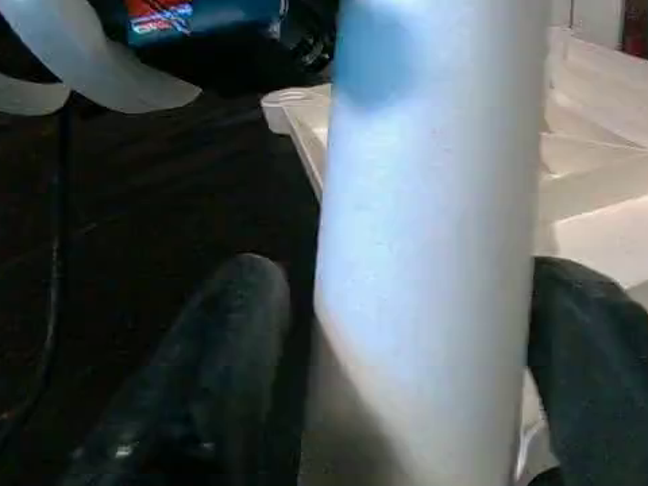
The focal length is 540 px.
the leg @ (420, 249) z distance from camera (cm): 8.2
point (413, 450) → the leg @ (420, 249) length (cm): 3.1
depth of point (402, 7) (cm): 8.6
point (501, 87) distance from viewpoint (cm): 8.4
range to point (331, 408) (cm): 8.6
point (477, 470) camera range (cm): 8.0
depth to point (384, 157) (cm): 8.5
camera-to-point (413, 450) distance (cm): 7.9
